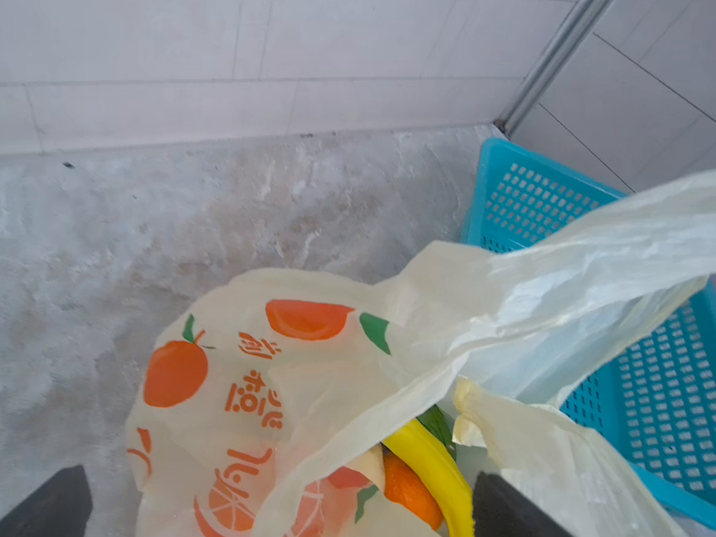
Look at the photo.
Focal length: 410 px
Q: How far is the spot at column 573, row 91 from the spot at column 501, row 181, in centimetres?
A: Roughly 29.9cm.
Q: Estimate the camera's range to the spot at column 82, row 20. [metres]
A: Roughly 0.369m.
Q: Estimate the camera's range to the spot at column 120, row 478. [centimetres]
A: Roughly 28.4cm.
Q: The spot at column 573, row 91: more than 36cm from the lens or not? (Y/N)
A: Y.
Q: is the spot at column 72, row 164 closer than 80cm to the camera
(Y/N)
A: Y.
